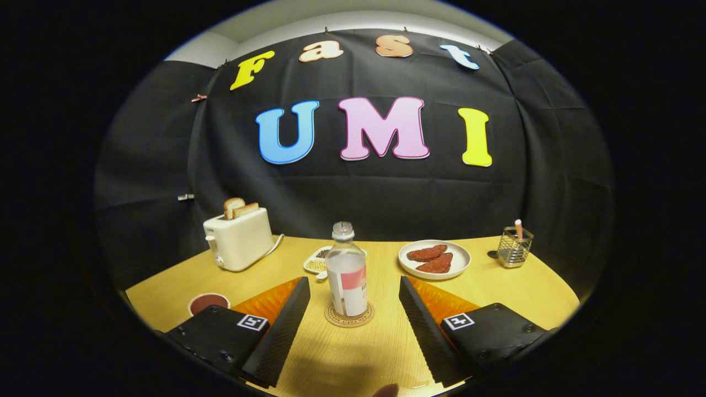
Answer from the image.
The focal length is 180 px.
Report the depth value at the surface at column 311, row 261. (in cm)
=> 45.9 centimetres
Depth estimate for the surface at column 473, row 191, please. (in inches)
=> 24.5 inches
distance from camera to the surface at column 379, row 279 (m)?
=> 0.356 metres
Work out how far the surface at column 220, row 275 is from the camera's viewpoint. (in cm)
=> 36.0 centimetres
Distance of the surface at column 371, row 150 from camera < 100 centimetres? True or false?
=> true
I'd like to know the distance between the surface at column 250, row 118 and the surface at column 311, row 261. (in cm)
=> 78.2 centimetres
